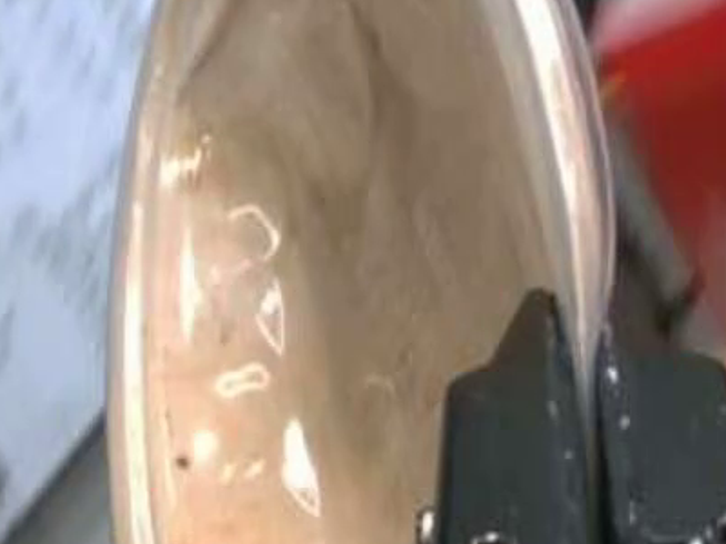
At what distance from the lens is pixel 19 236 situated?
2.241 m

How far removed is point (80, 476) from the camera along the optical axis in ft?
7.924

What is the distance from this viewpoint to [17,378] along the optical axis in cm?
220.4

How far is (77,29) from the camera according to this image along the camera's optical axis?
94.03 inches

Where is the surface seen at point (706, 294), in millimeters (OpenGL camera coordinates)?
(145, -7, -355)

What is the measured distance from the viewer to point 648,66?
311 mm

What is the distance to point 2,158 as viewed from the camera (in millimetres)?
2243

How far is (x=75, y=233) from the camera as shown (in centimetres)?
232.5

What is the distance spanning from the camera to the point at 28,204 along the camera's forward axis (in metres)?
2.263

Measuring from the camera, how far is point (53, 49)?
92.30 inches

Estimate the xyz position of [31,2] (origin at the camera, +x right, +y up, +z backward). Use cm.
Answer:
(-80.5, 50.1, -232.8)
